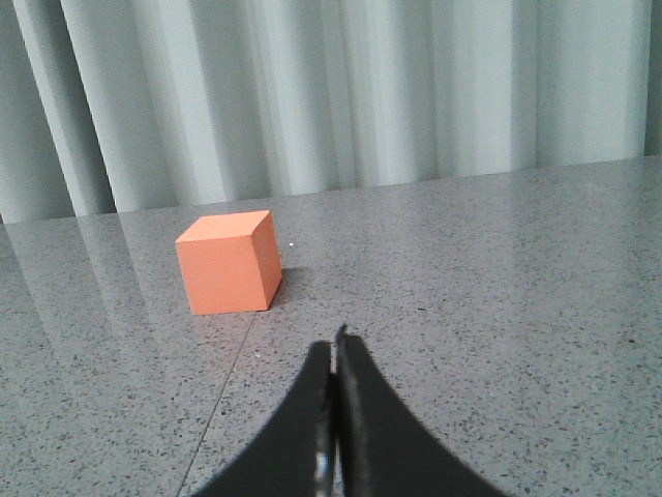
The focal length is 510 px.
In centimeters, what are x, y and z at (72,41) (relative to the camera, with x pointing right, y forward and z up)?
(-32.7, 65.9, 24.9)

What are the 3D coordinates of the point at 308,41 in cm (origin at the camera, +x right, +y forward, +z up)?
(-2.4, 64.0, 24.3)

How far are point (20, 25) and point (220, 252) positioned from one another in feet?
1.670

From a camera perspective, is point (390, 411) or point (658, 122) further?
point (658, 122)

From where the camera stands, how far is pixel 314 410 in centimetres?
8.3

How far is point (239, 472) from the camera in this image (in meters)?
0.067

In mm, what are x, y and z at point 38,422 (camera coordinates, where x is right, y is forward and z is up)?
(-164, 291, -105)

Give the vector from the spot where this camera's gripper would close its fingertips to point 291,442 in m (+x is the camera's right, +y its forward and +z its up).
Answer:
(-0.008, -0.043, 0.002)

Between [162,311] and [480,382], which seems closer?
[480,382]

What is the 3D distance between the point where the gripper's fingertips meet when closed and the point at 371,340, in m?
0.216

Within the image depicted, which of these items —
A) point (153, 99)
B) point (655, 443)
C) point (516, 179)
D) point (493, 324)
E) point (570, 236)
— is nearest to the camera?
point (655, 443)

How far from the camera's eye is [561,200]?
541 millimetres

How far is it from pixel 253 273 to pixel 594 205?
351 mm

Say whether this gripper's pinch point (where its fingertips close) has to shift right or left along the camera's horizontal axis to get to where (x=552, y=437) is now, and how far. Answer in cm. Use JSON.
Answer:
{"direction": "right", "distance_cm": 9.9}

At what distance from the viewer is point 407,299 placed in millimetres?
374

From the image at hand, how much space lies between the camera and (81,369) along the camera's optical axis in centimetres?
34.0

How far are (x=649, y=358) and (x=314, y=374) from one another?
0.256 meters

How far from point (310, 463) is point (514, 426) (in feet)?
0.675

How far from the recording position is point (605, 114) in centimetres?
65.5

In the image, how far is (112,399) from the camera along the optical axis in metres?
0.304

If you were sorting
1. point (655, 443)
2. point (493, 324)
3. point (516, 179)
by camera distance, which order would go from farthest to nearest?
point (516, 179) → point (493, 324) → point (655, 443)

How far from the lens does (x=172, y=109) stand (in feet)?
2.272

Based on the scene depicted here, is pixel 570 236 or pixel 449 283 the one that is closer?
pixel 449 283

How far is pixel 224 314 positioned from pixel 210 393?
101mm

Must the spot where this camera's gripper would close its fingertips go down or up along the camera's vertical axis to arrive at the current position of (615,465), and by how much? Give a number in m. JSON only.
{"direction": "down", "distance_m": 0.064}

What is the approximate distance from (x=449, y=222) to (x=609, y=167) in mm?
263

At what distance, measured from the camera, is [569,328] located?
0.313 m
